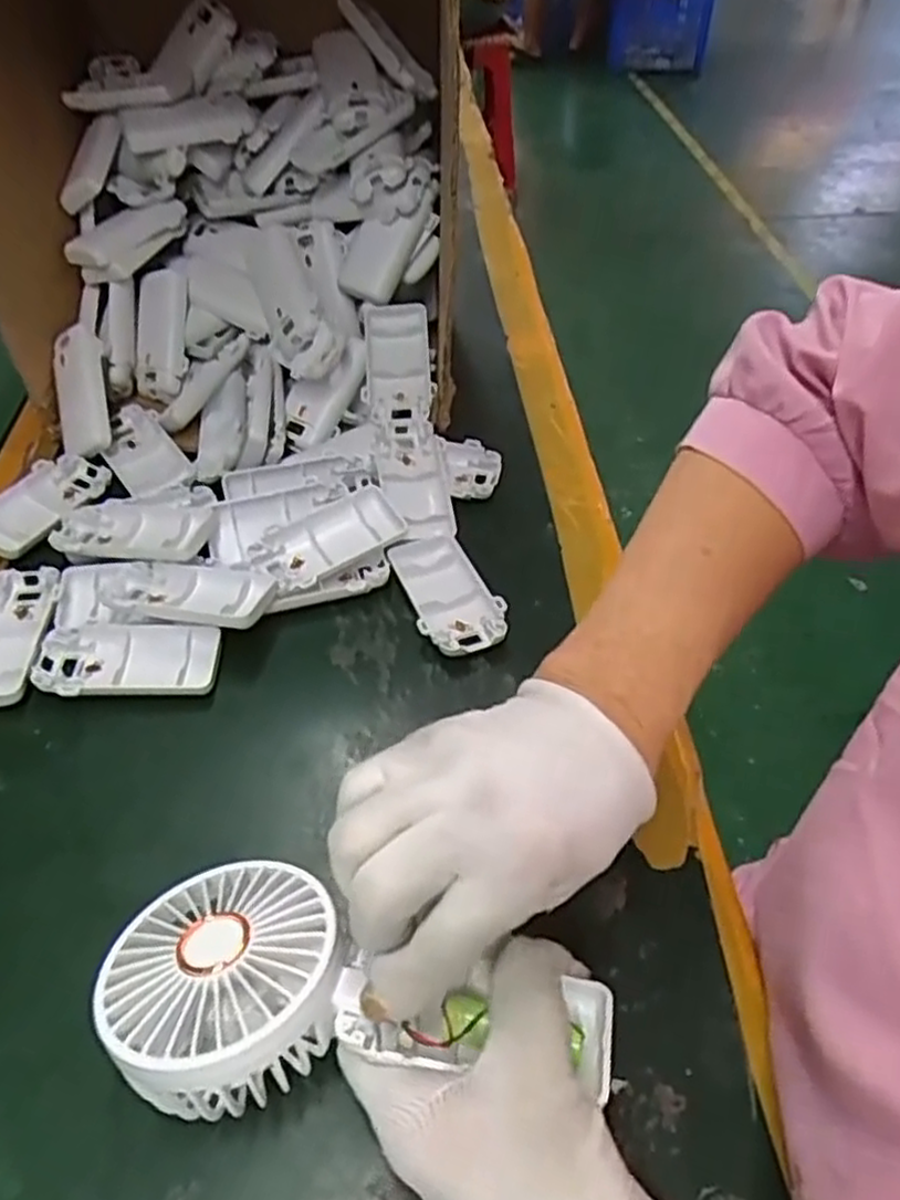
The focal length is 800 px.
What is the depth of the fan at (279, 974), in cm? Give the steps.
Endpoints: (90, 1014), (608, 991)
Real size ≈ 18.8 cm
Size in pixels = √((608 - 90)² + (1014 - 991)²) = 519 px
Distance from the camera = focal length · real size / size in pixels = 800 · 18.8 / 519 = 29.0 cm
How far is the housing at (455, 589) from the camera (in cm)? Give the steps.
Endpoints: (427, 538), (477, 653)
Real size ≈ 7.5 cm
Size in pixels = √((477 - 427)² + (653 - 538)²) = 125 px
Distance from the camera = focal length · real size / size in pixels = 800 · 7.5 / 125 = 48.0 cm
